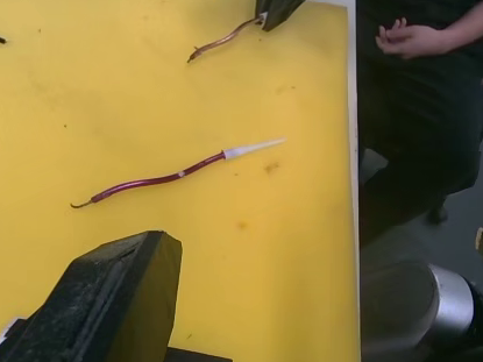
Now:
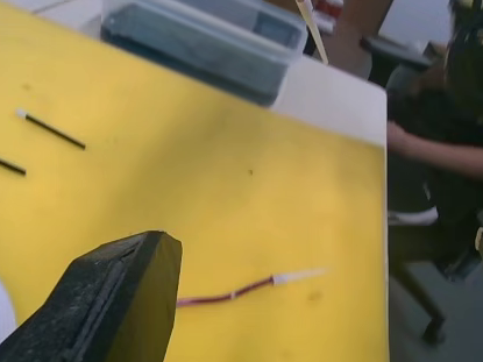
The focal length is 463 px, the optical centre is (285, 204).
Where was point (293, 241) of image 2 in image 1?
[247, 114]
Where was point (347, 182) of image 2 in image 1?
[307, 48]
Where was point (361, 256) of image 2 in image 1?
[323, 122]
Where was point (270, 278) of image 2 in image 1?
[221, 154]
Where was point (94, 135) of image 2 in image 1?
[15, 28]
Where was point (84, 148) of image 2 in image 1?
[4, 42]
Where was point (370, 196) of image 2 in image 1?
[333, 60]
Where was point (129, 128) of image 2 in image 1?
[55, 16]
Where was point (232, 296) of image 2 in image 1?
[180, 174]
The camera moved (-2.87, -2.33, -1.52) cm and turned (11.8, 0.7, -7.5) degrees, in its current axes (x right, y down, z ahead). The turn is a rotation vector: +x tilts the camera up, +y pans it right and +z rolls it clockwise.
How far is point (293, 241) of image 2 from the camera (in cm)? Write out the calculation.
Match in image 1: (247, 114)
Lens distortion: small
Without the rotation = (247, 114) rotated by (-11.8, -0.7, 7.5) degrees = (248, 206)
Disparity in x = 248 - 293 = -45 px
Pixels from centre = 248 - 285 = -37 px
Depth = (focal length * move right - pixels from centre * move ahead) / disparity = (463 * (-2.87) - (-37) * (-1.52)) / (-45) = (-1328.81 - 56.24) / (-45) = -1385.05 / (-45) = 30.8 cm
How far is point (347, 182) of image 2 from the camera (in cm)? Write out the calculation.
Match in image 1: (307, 48)
Lens distortion: small
Without the rotation = (307, 48) rotated by (-11.8, -0.7, 7.5) degrees = (314, 152)
Disparity in x = 314 - 347 = -33 px
Pixels from centre = 314 - 285 = 29 px
Depth = (focal length * move right - pixels from centre * move ahead) / disparity = (463 * (-2.87) - 29 * (-1.52)) / (-33) = (-1328.81 - (-44.08)) / (-33) = -1284.73 / (-33) = 38.9 cm
